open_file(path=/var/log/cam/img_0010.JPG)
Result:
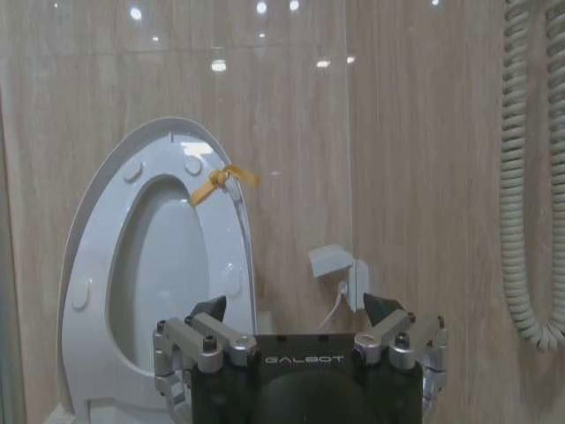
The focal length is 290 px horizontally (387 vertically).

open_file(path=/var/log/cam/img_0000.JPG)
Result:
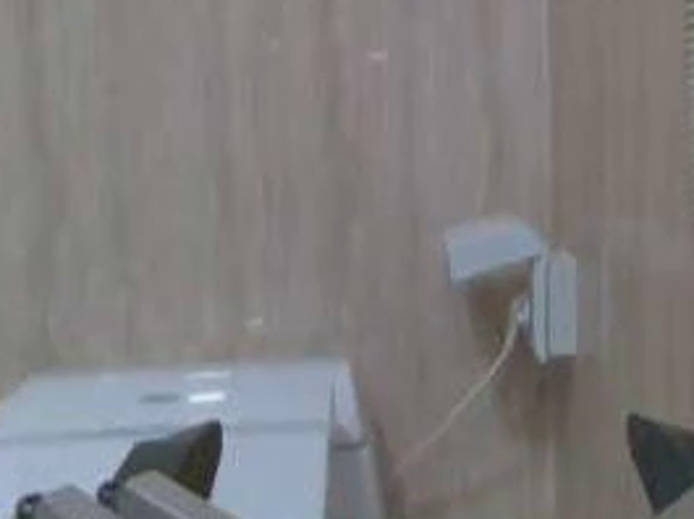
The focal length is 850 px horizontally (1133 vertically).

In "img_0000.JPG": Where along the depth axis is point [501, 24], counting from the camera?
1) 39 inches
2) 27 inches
1)
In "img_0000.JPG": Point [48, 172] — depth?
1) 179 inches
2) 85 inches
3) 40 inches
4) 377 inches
3)
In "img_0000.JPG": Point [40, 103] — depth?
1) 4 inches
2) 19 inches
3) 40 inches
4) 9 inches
3)
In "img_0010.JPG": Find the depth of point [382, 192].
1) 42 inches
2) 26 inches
2)
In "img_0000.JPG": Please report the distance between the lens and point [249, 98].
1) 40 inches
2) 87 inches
1)
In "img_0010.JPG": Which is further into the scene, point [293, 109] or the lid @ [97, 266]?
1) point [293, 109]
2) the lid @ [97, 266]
1)
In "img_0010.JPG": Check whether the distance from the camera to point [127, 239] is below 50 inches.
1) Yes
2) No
1)
